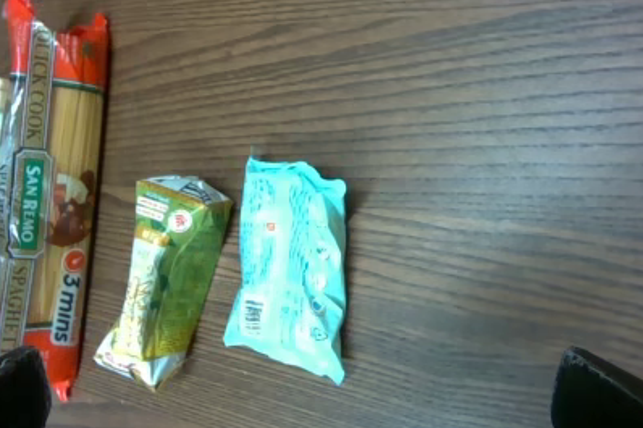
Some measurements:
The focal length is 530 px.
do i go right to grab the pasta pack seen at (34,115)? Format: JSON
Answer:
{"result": false}
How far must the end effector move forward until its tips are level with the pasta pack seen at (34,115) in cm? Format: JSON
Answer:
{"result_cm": 29.0}
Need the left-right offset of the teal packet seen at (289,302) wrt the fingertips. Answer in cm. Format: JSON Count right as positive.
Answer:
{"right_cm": -0.6}
